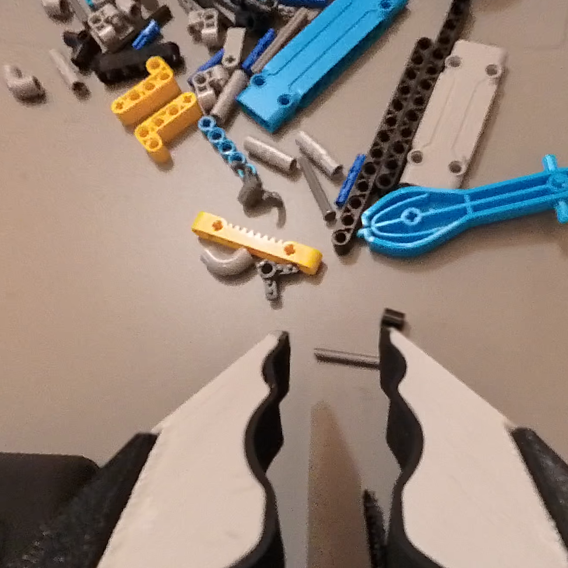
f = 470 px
1. How far is point (437, 137) from me, looking through this camera?
20.1 cm.
2. What distance separates point (325, 546) from the camera?
14.8 cm.
3. From point (59, 87), how far is point (433, 354)?
21.7 cm.
